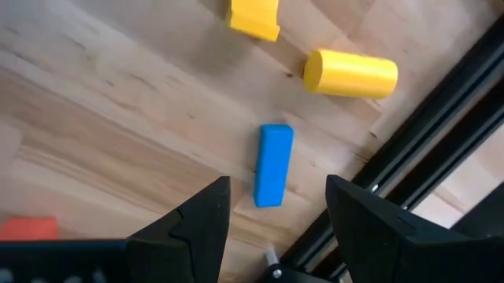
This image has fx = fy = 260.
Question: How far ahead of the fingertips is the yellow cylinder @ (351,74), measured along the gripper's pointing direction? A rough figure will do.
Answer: 9 cm

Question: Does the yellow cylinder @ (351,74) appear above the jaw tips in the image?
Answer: yes

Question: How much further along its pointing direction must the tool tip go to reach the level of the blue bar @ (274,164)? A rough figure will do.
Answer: 10 cm

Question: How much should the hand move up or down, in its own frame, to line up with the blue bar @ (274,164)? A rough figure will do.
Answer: down 4 cm

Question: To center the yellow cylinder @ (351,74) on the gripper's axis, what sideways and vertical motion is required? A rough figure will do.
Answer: right 6 cm, up 4 cm

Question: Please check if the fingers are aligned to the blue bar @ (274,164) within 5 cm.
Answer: yes

